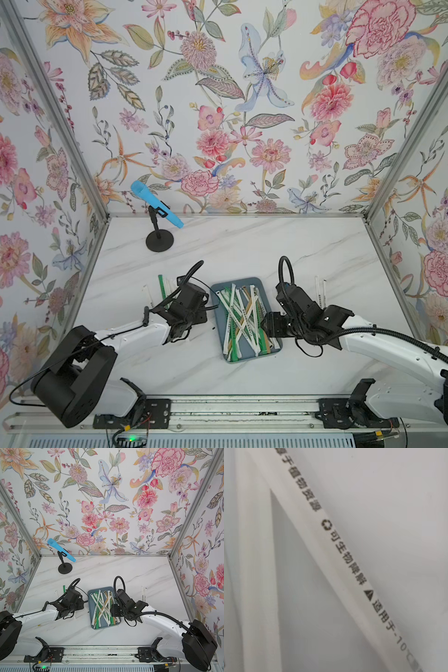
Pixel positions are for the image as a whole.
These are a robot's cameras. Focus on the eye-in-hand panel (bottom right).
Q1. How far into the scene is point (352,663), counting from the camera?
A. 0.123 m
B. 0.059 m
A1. A

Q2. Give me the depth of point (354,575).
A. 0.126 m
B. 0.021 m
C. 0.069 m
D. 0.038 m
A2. A

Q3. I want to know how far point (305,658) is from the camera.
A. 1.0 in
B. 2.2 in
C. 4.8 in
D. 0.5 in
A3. C

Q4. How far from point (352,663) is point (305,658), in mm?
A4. 17 mm

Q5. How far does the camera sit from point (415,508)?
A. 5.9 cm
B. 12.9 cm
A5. B

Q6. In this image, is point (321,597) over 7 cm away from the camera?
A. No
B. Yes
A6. B

